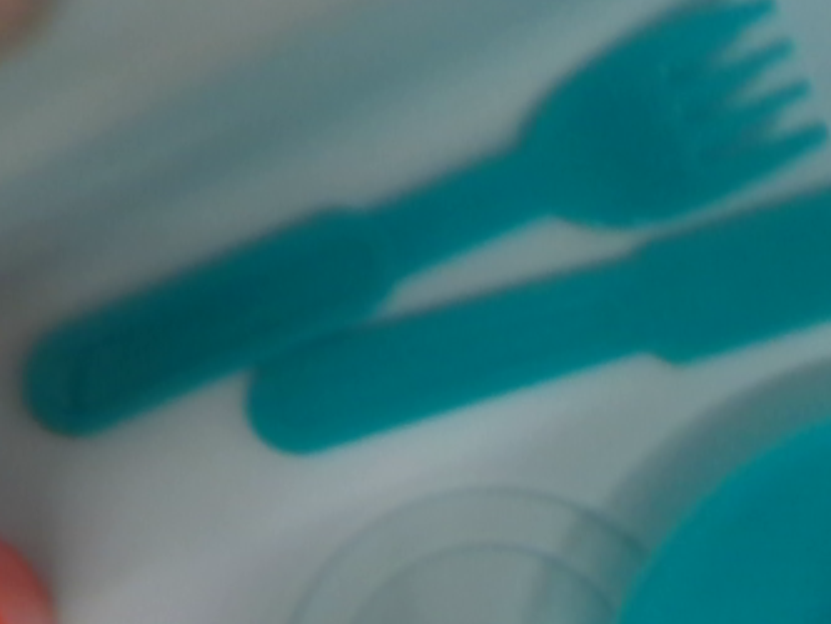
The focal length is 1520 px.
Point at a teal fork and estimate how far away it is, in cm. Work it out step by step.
Pixel: (660, 126)
Edge pixels: (52, 428), (784, 62)
Size in pixels = √((784 − 52)² + (428 − 62)²) = 818 px
Physical size ≈ 10.7 cm
Depth = focal length × physical size / size in pixels = 1520 × 10.7 / 818 = 19.9 cm
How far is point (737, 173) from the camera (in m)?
0.200
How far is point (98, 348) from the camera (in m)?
0.204
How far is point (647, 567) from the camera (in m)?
0.198
